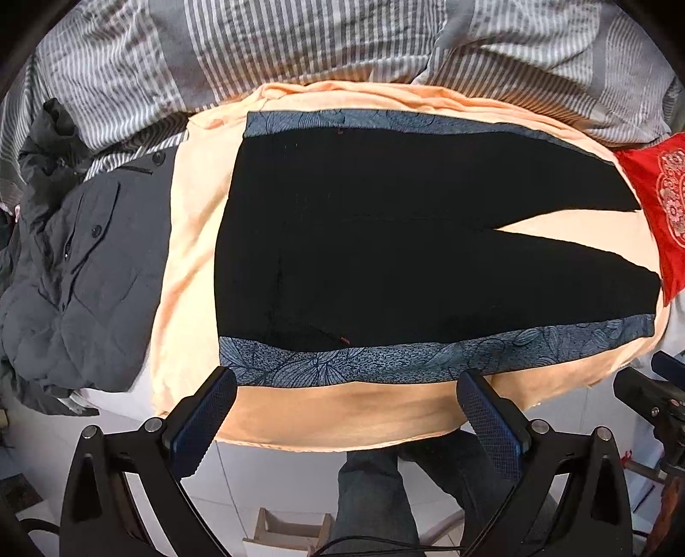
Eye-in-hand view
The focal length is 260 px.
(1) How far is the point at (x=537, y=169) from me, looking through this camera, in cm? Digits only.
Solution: 28.7
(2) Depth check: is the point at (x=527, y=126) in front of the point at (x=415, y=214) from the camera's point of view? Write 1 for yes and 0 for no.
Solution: 0
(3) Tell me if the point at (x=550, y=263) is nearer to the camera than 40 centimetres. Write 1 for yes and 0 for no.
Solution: 1
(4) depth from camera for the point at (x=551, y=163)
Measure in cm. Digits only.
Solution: 28.9
